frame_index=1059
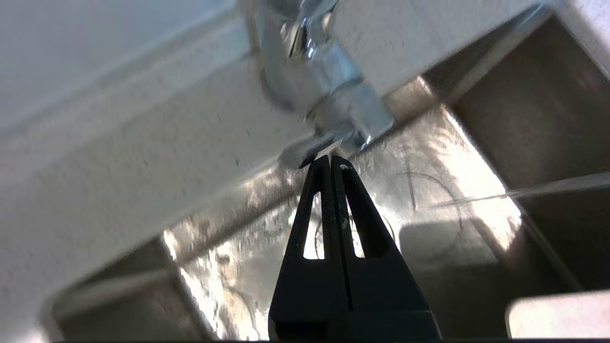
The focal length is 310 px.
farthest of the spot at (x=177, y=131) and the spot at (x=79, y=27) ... The spot at (x=177, y=131)
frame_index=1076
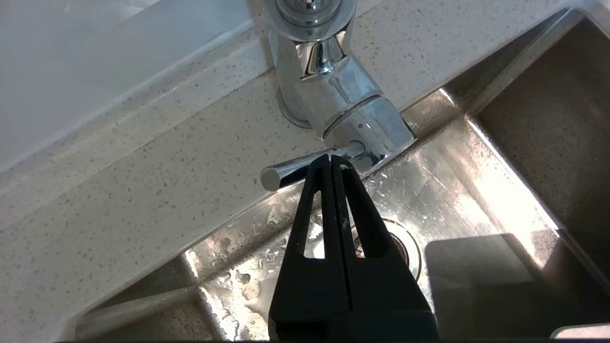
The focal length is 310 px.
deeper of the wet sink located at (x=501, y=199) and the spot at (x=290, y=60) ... The wet sink located at (x=501, y=199)
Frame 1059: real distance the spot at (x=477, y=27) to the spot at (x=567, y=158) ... 8.0 inches
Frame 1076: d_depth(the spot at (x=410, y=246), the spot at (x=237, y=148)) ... 7.2 inches
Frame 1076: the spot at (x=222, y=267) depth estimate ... 17.0 inches
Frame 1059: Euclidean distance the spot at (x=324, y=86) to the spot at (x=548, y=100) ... 12.0 inches
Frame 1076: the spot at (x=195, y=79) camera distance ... 9.9 inches
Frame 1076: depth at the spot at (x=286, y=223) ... 17.3 inches
